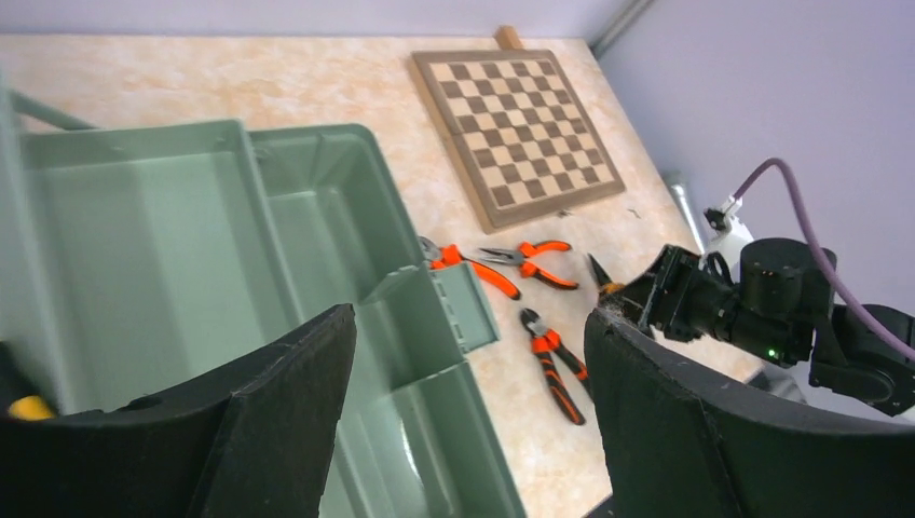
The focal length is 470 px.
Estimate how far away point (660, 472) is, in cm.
9.0
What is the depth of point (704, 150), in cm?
84.9
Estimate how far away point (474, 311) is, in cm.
47.3
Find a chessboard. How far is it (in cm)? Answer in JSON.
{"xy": [532, 161], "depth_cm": 69.5}
